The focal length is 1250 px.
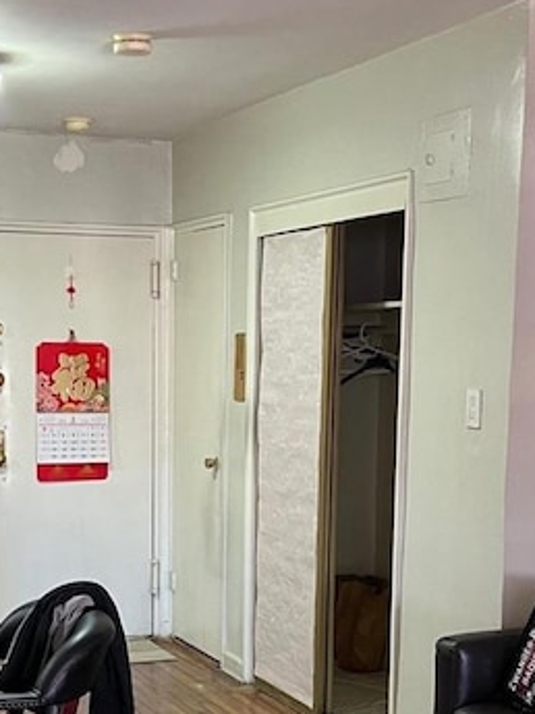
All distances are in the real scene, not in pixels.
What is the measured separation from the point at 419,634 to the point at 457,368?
0.93 meters

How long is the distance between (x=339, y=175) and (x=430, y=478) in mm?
1231

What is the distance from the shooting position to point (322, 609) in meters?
5.01

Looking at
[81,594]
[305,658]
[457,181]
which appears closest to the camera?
[81,594]

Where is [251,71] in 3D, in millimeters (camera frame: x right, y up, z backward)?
(-65, 1026, -4758)

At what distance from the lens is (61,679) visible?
117 inches

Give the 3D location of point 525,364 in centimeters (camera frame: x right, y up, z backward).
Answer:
(79, -3, -394)

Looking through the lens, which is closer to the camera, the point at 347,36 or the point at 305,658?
the point at 347,36

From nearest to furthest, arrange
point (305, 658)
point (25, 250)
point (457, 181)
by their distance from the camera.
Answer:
point (457, 181), point (305, 658), point (25, 250)

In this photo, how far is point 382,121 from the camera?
180 inches

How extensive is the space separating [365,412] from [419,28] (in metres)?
2.22

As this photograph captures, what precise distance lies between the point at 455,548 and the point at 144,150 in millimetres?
2980

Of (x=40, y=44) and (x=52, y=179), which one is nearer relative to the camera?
(x=40, y=44)

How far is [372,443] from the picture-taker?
6.02 m

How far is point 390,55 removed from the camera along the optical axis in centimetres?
452

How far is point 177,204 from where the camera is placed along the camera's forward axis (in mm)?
6262

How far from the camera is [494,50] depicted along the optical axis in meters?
4.02

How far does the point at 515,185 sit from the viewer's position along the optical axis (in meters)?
3.92

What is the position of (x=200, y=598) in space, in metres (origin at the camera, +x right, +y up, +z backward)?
(-0.33, -1.18, -6.05)

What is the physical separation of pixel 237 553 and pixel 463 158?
226 centimetres

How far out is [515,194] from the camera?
12.8ft

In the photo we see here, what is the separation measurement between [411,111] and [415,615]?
1.71m
